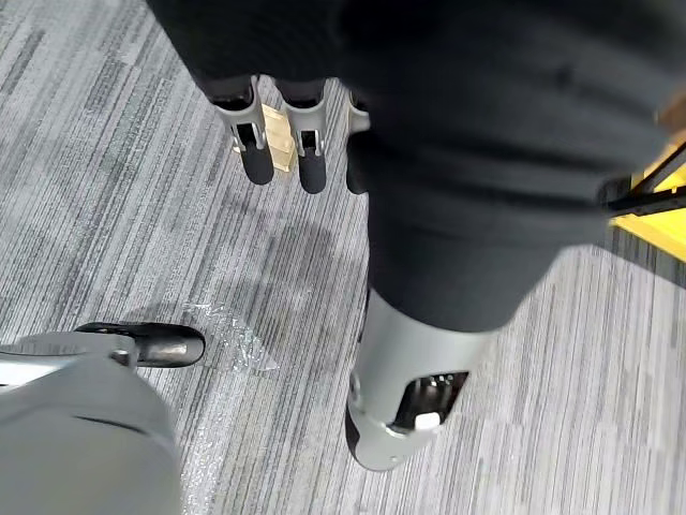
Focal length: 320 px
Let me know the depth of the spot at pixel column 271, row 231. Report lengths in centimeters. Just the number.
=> 61.1
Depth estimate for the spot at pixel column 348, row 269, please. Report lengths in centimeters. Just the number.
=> 64.5
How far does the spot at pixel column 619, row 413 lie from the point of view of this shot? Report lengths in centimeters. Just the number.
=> 78.2
